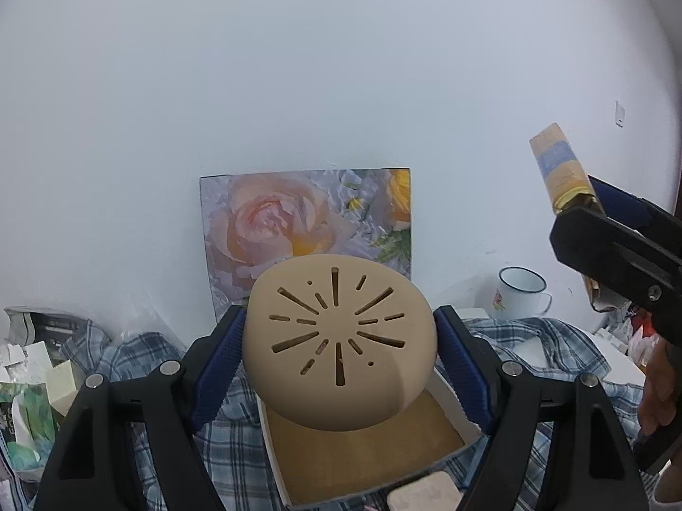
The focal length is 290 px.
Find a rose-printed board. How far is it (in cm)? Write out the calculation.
Pixel: (268, 218)
Opposite edges: (205, 248), (410, 229)
Span in pixels = sqrt((410 - 205)^2 + (248 - 229)^2) = 206 px
Actual span: about 29.1 cm
Distance from the camera = focal length * actual span / span in pixels = 290 * 29.1 / 206 = 41.0 cm
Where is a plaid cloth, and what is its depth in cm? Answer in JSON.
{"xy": [231, 446], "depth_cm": 26.6}
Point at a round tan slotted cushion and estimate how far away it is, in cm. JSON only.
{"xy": [339, 346], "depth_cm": 9.4}
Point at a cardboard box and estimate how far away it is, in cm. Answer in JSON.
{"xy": [318, 468], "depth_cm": 25.1}
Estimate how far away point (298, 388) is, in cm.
8.2
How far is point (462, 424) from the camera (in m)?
0.29
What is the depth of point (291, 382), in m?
0.08
